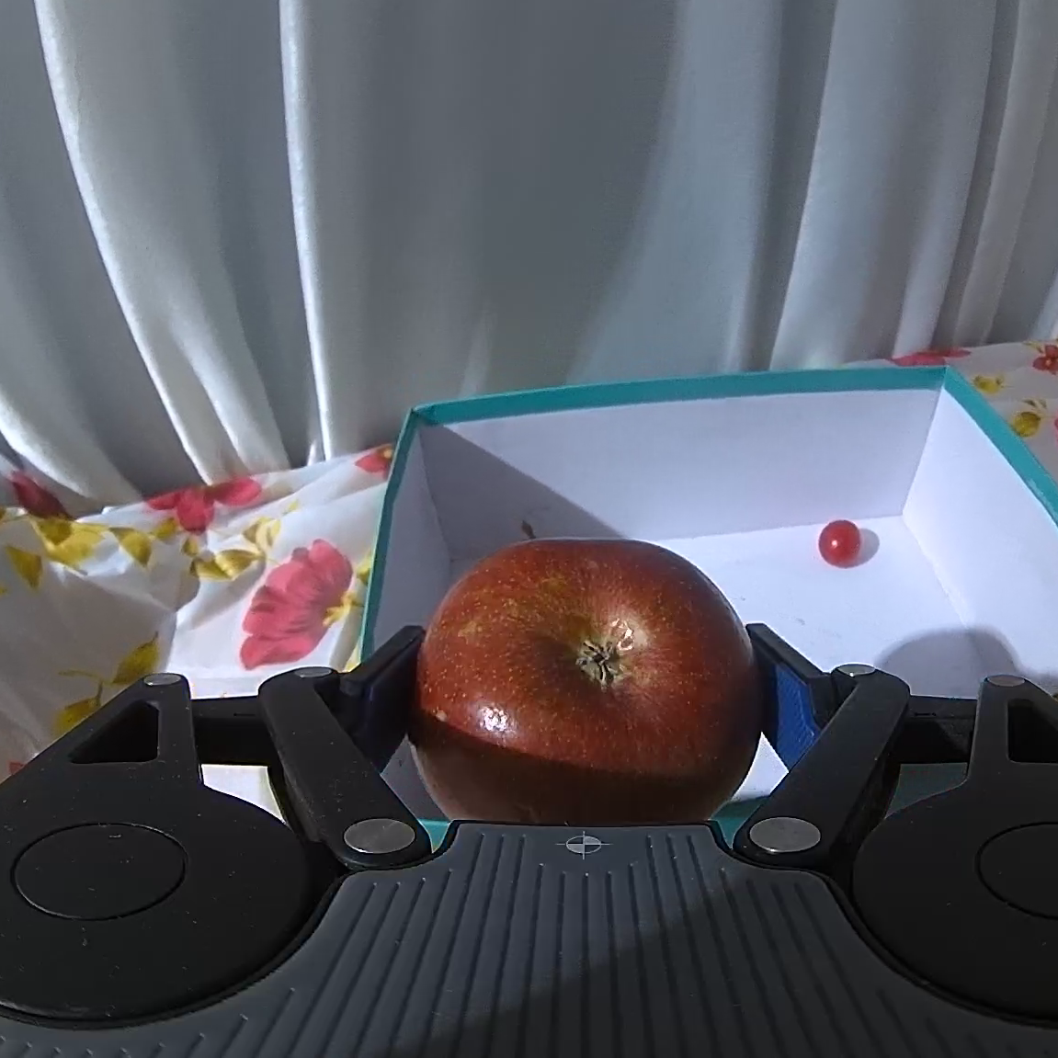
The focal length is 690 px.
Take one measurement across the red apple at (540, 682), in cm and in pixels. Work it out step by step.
Real span ≈ 5.7 cm
Edges: (415, 682), (758, 682)
Span in pixels = 758 - 415 = 343 px
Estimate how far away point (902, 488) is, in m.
0.384
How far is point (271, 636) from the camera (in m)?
0.351
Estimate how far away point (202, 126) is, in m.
0.298
